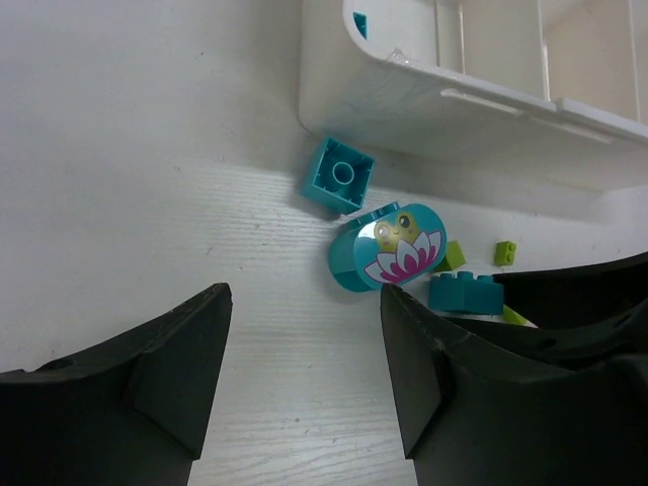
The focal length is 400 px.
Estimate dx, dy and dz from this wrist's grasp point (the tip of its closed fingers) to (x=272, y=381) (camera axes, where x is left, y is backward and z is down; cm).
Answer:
(2.2, -5.8, 5.3)

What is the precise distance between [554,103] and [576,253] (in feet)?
0.57

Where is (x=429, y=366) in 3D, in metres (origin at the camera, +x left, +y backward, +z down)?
(-0.022, -0.085, 0.025)

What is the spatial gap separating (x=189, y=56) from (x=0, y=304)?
0.15 meters

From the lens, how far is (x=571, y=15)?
0.29m

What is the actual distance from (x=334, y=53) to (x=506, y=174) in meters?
0.18

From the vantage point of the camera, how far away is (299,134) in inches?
9.10

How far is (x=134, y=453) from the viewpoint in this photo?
7.3cm

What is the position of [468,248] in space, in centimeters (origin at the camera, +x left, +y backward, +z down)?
(-9.7, -27.0, 0.0)

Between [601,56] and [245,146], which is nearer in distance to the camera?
[245,146]

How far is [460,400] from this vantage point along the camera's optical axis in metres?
0.07

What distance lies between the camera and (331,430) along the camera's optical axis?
0.22m

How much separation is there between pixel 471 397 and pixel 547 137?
0.647ft

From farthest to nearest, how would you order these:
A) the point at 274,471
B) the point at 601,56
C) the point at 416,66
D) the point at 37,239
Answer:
1. the point at 601,56
2. the point at 274,471
3. the point at 37,239
4. the point at 416,66

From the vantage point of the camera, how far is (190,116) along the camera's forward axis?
0.683ft

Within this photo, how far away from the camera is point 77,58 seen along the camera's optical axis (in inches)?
7.50

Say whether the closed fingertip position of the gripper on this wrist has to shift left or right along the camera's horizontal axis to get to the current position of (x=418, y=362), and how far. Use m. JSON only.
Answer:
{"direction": "right", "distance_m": 0.028}

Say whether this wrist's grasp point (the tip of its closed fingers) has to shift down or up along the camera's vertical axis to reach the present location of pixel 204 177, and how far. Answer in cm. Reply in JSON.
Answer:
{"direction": "up", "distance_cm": 5.3}

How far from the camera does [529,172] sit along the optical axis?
278 mm

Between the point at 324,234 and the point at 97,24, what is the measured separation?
0.16 meters

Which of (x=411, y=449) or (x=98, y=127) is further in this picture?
(x=98, y=127)

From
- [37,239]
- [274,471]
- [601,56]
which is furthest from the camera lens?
[601,56]

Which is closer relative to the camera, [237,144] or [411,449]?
[411,449]

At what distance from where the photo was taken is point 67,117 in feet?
0.61

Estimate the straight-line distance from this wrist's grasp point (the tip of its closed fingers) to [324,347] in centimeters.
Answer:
8.1

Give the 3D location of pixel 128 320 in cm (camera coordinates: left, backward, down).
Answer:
(9.3, -18.5, 3.4)

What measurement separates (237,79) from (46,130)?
9.8 cm
